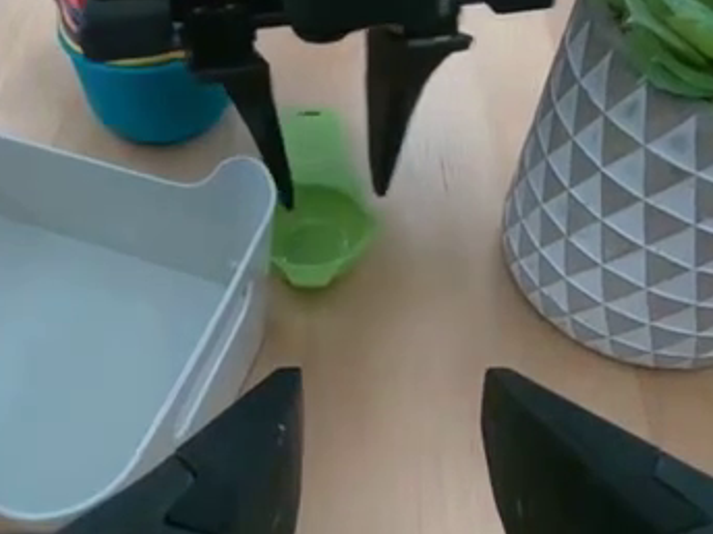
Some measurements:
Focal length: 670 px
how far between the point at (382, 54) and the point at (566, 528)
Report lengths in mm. 239 mm
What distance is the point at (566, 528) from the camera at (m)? 0.077 m
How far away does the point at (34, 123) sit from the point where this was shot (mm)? 362 mm
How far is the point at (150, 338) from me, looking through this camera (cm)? 27.8 cm
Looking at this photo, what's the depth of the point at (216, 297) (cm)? 29.2 cm
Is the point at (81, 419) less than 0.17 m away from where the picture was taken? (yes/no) no
